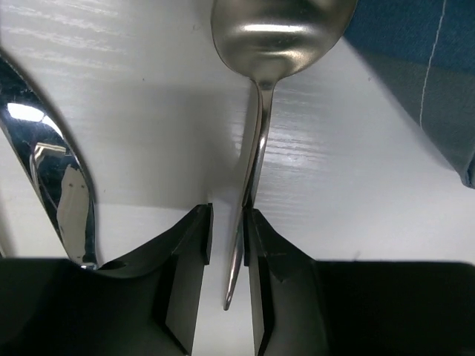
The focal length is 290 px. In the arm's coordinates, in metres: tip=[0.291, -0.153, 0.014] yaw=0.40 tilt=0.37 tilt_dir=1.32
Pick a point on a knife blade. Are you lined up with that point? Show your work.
Knife blade: pixel (56, 193)
Going straight down, the gripper lands at: (223, 206)
Offset right in the image ≈ -0.075 m
Offset up in the image ≈ 0.021 m
Image right, in the arm's axes = (cos(yaw), sin(yaw)) = (cos(0.40), sin(0.40)) = (0.921, 0.389)
Image up, in the arm's axes = (-sin(yaw), cos(yaw)) = (-0.389, 0.921)
Move = offset right × image right + offset up × image up = -0.075 × (0.921, 0.389) + 0.021 × (-0.389, 0.921) = (-0.077, -0.010) m
Target = tip + move = (0.291, -0.153) + (-0.077, -0.010) = (0.214, -0.163) m
Length of the move = √((-0.077)² + (-0.010)²) = 0.078 m
Lined up (within 0.02 m)? 0.078 ≥ 0.02, so no
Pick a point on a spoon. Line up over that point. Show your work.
Spoon: pixel (276, 30)
Going straight down, the gripper lands at: (223, 206)
Offset right in the image ≈ 0.016 m
Offset up in the image ≈ 0.086 m
Image right, in the arm's axes = (cos(yaw), sin(yaw)) = (cos(0.40), sin(0.40)) = (0.921, 0.389)
Image up, in the arm's axes = (-sin(yaw), cos(yaw)) = (-0.389, 0.921)
Move = offset right × image right + offset up × image up = 0.016 × (0.921, 0.389) + 0.086 × (-0.389, 0.921) = (-0.019, 0.085) m
Target = tip + move = (0.291, -0.153) + (-0.019, 0.085) = (0.272, -0.068) m
Length of the move = √((-0.019)² + 0.085²) = 0.087 m
Lined up before moving (within 0.02 m)? 0.087 ≥ 0.02, so no
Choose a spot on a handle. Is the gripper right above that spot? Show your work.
Handle: pixel (237, 256)
Going straight down, the gripper lands at: (223, 206)
Offset right in the image ≈ 0.007 m
Offset up in the image ≈ -0.039 m
Image right, in the arm's axes = (cos(yaw), sin(yaw)) = (cos(0.40), sin(0.40)) = (0.921, 0.389)
Image up, in the arm's axes = (-sin(yaw), cos(yaw)) = (-0.389, 0.921)
Move = offset right × image right + offset up × image up = 0.007 × (0.921, 0.389) + (-0.039) × (-0.389, 0.921) = (0.022, -0.033) m
Target = tip + move = (0.291, -0.153) + (0.022, -0.033) = (0.313, -0.186) m
Length of the move = √(0.022² + (-0.033)²) = 0.040 m
Lined up (within 0.02 m)? 0.040 ≥ 0.02, so no
